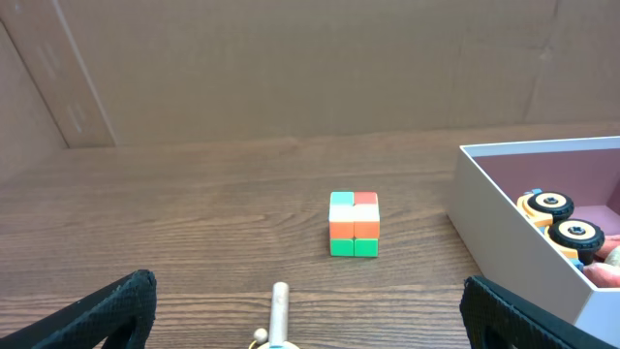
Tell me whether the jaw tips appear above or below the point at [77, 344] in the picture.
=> The jaw tips appear above the point at [77, 344] in the picture.
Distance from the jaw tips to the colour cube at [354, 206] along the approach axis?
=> 20.3 centimetres ahead.
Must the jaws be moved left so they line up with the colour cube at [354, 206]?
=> No
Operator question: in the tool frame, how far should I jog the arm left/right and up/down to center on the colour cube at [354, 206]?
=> Move 4.3 centimetres to the right and 9.8 centimetres down.
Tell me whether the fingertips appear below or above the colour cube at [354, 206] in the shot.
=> The fingertips appear below the colour cube at [354, 206] in the shot.
